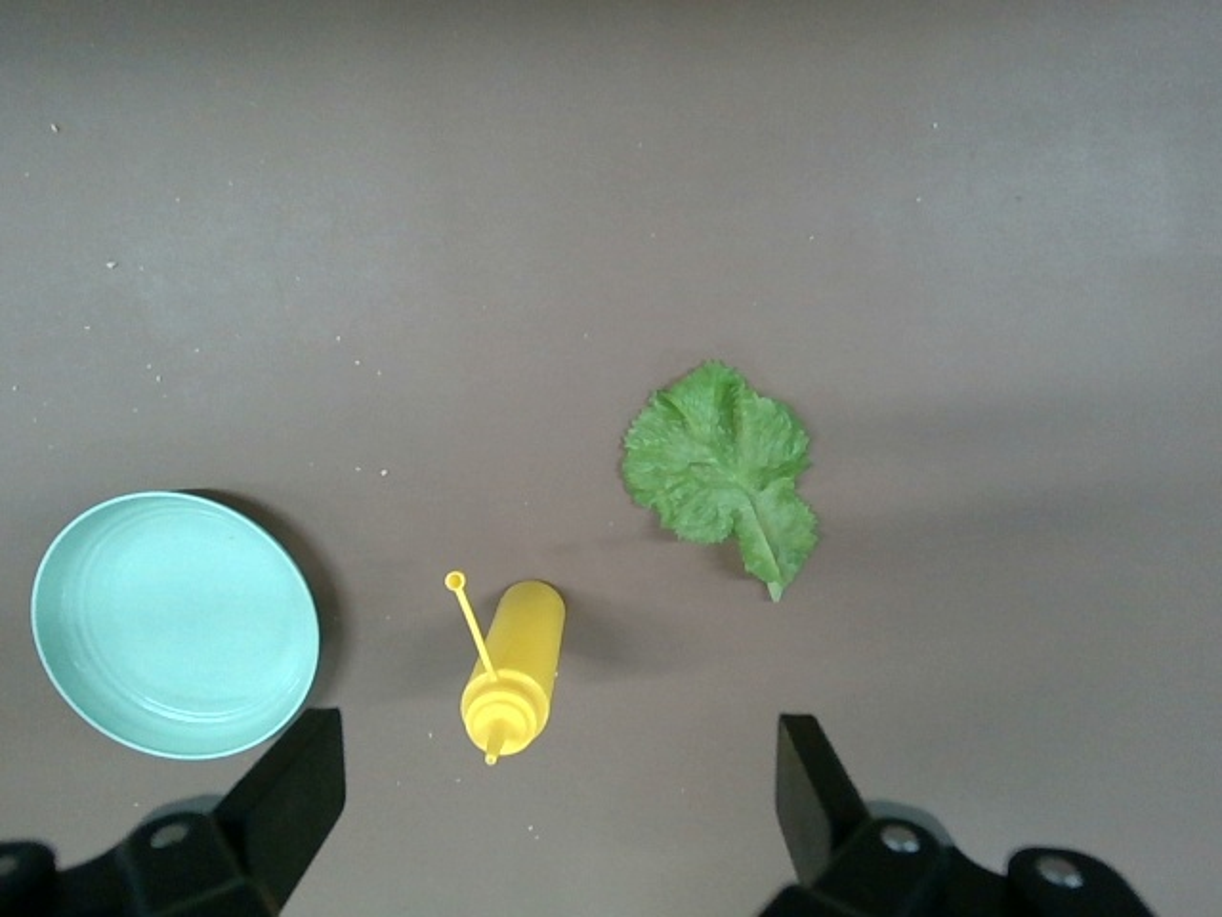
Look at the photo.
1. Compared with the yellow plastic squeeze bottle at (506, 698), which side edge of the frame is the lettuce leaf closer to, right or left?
Right.
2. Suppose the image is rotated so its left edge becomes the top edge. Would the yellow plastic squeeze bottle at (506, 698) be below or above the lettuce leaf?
Above.
